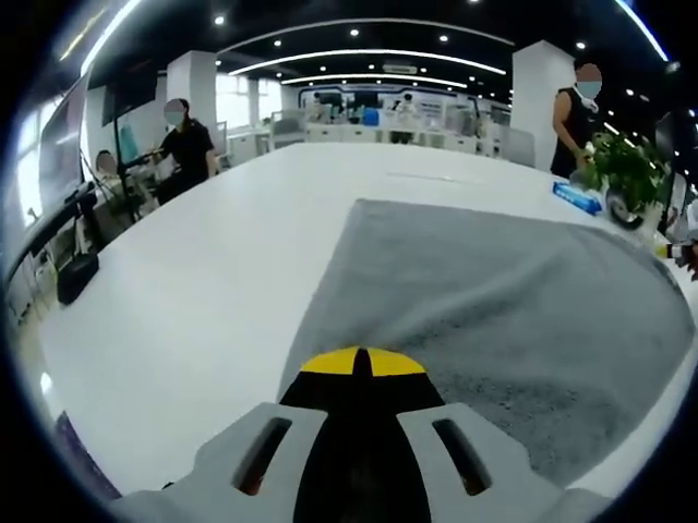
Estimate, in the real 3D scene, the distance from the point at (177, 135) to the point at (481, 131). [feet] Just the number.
11.6
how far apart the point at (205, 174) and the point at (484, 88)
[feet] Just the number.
22.0
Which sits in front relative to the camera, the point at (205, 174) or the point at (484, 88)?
point at (205, 174)
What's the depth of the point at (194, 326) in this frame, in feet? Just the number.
0.4
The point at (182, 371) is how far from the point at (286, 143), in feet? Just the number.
8.4
